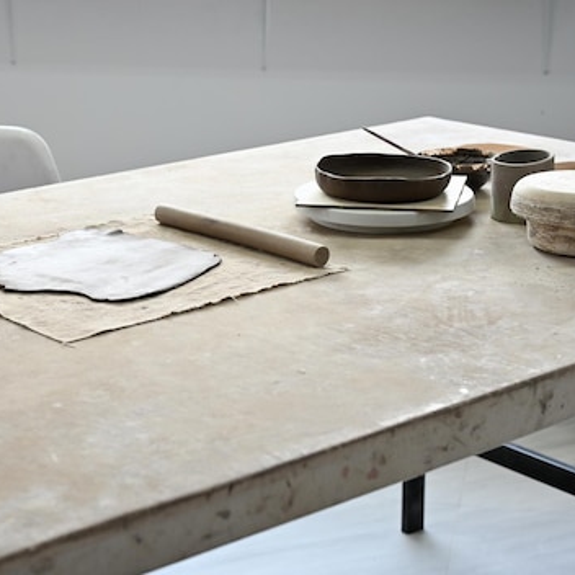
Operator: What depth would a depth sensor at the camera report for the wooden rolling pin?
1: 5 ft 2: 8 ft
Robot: 2
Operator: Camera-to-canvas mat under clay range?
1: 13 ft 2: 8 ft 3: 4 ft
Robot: 2
